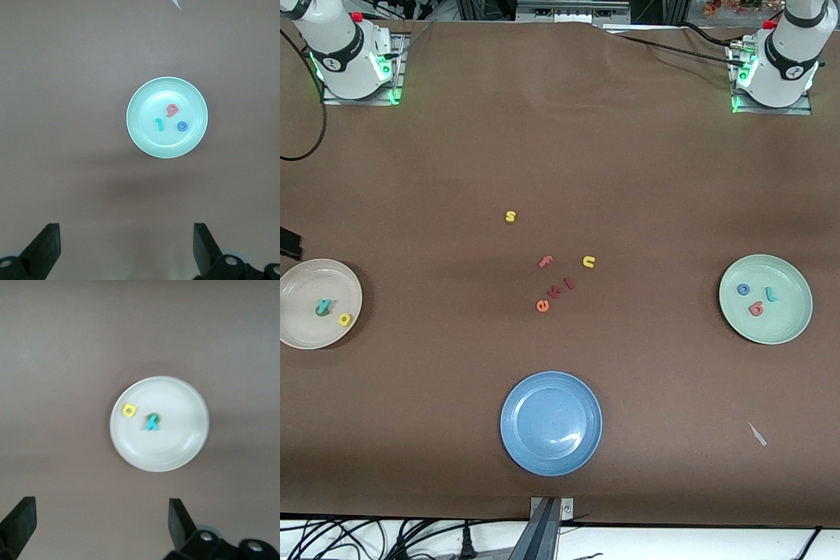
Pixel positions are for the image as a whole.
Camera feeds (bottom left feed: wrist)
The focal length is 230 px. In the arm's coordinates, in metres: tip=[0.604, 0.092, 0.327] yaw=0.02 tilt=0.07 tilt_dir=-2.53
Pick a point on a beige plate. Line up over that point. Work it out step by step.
Beige plate: pixel (179, 434)
Going straight down, the gripper lands at: (121, 425)
Gap right in the image: about 0.123 m
Gap up in the image: about -0.020 m
Image right, in the arm's axes = (cos(yaw), sin(yaw)) = (cos(0.02), sin(0.02)) = (1.000, 0.020)
Image up, in the arm's axes = (-sin(yaw), cos(yaw)) = (-0.020, 1.000)
Move = gap right * image right + gap up * image up = 0.123 * (1.000, 0.020) + (-0.020) * (-0.020, 1.000) = (0.123, -0.018) m
New position = tip + move = (0.604, 0.092) + (0.123, -0.018) = (0.727, 0.074) m
Distance to move = sqrt(0.123^2 + (-0.018)^2) = 0.124 m
Lined up already (within 0.02 m)? 0.124 >= 0.02, so no
